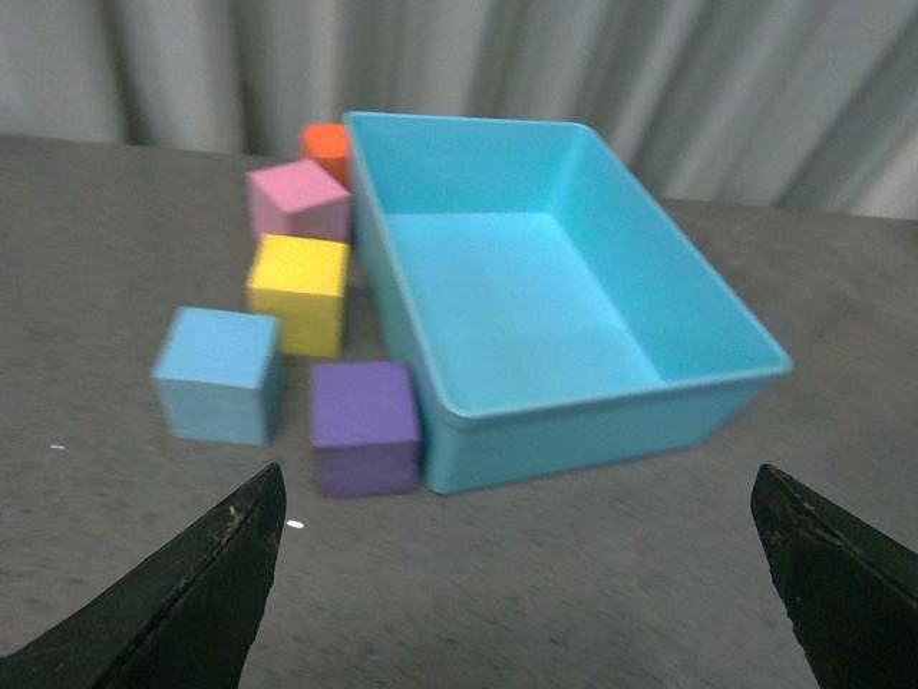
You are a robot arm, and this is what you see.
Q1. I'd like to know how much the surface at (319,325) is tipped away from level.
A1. 90 deg

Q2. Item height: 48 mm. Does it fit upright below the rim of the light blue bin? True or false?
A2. True

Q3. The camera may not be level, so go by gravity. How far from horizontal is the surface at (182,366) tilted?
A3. 1 deg

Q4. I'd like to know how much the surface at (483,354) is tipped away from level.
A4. 1 deg

